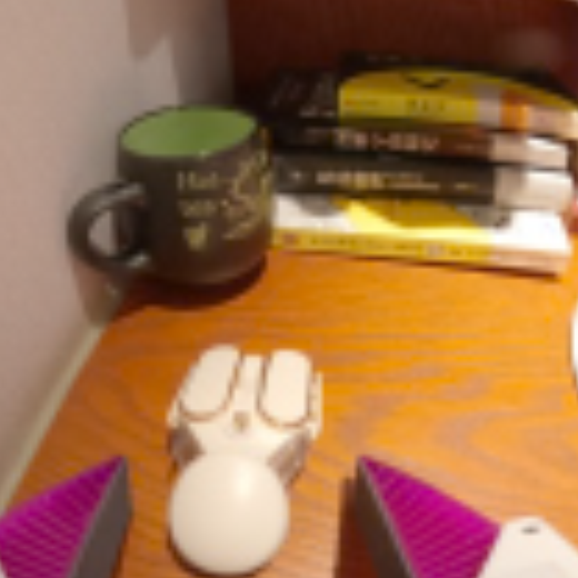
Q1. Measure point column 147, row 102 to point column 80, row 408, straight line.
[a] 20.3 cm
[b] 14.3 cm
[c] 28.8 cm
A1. [a]

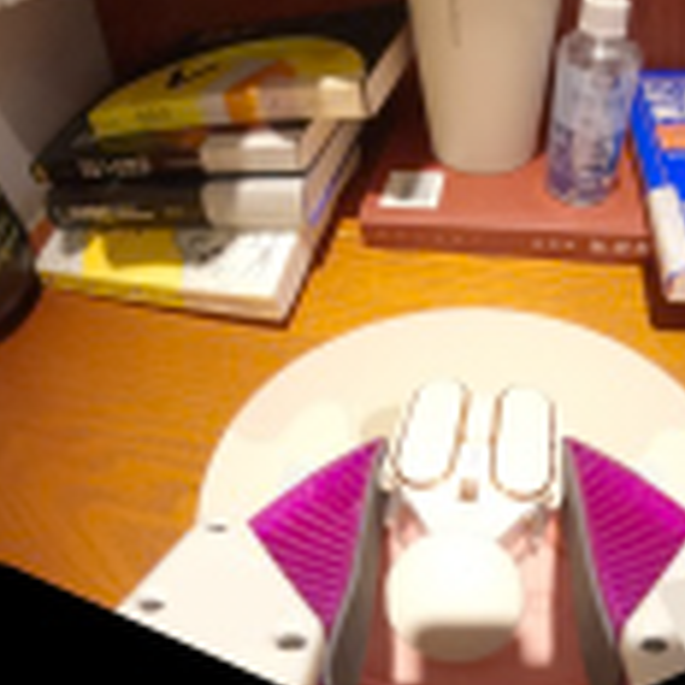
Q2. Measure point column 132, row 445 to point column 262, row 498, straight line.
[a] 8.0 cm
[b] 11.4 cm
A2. [a]

